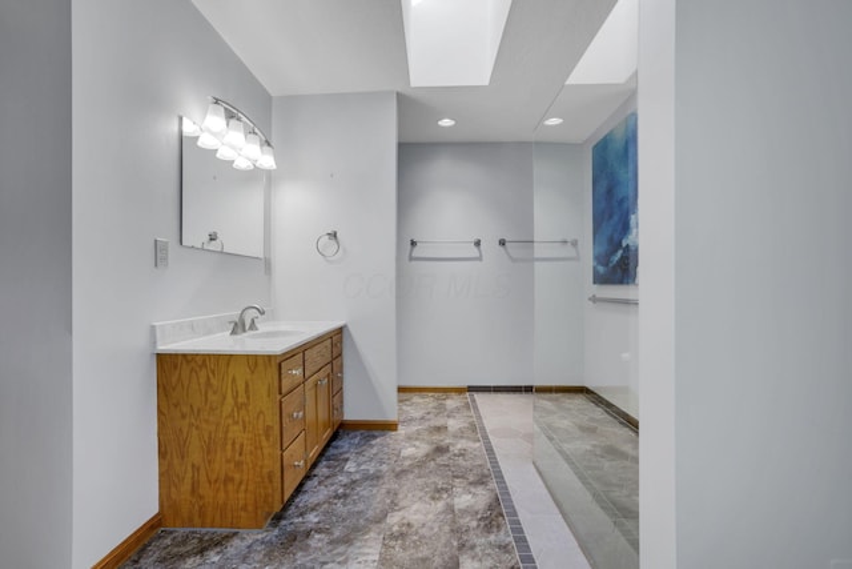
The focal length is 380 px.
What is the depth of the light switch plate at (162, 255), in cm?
162.9
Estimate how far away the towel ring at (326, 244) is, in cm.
273.6
